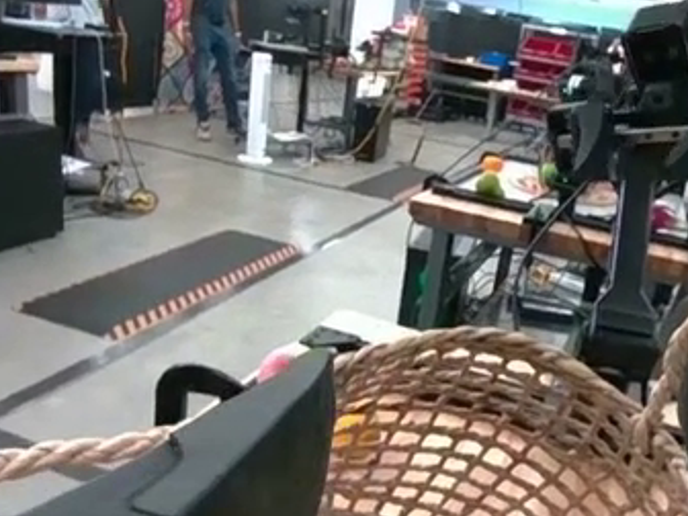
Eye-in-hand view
Please tell me the depth of the surface at 641,76 as seen from the camera.
1) 13 centimeters
2) 96 centimeters
3) 49 centimeters
4) 25 centimeters
Answer:
3
Check if the surface at 33,238 is closer to camera than the surface at 117,347.
1) No
2) Yes
Answer:
1
Between the surface at 218,181 and the surface at 508,400, which is at greater depth?
1) the surface at 218,181
2) the surface at 508,400
Answer:
1
